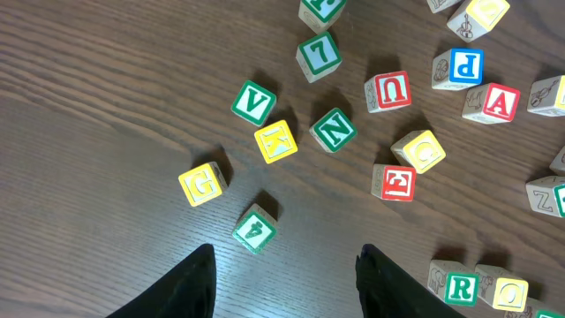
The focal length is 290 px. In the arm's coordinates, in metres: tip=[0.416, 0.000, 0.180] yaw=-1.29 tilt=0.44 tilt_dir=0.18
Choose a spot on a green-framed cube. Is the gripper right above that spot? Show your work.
Green-framed cube: at (256, 101)
Spot straight below the gripper: (273, 191)
Offset right in the picture ≈ -0.016 m
Offset up in the picture ≈ 0.082 m
Picture right, in the arm's axes = (cos(yaw), sin(yaw)) = (cos(-1.29), sin(-1.29)) = (0.277, -0.961)
Picture up, in the arm's axes = (-sin(yaw), cos(yaw)) = (0.961, 0.277)
Move = offset right × picture right + offset up × picture up = -0.016 × (0.277, -0.961) + 0.082 × (0.961, 0.277) = (0.074, 0.038) m
Target = tip + move = (0.416, 0.000) + (0.074, 0.038) = (0.490, 0.038) m
Distance to move = √(0.074² + 0.038²) = 0.083 m
Lined up (within 0.02 m)? 0.083 ≥ 0.02, so no
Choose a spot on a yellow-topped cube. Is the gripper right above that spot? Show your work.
Yellow-topped cube: at (274, 137)
Spot straight below the gripper: (273, 191)
Offset right in the picture ≈ -0.001 m
Offset up in the picture ≈ 0.050 m
Picture right, in the arm's axes = (cos(yaw), sin(yaw)) = (cos(-1.29), sin(-1.29)) = (0.277, -0.961)
Picture up, in the arm's axes = (-sin(yaw), cos(yaw)) = (0.961, 0.277)
Move = offset right × picture right + offset up × picture up = -0.001 × (0.277, -0.961) + 0.050 × (0.961, 0.277) = (0.048, 0.015) m
Target = tip + move = (0.416, 0.000) + (0.048, 0.015) = (0.464, 0.015) m
Distance to move = √(0.048² + 0.015²) = 0.050 m
Lined up (within 0.02 m)? 0.050 ≥ 0.02, so no
